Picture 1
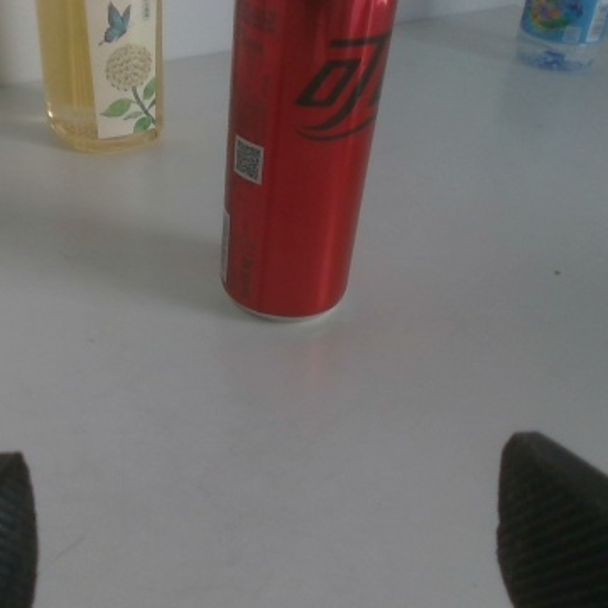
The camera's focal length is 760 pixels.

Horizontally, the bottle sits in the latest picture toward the left.
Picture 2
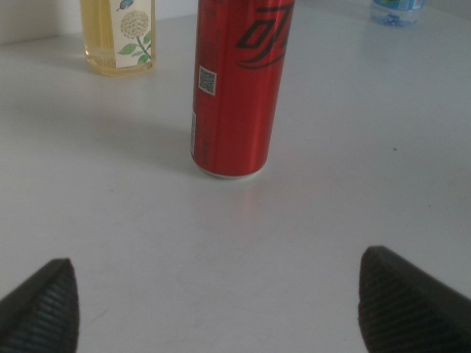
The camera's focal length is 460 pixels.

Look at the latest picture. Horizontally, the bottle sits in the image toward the left.
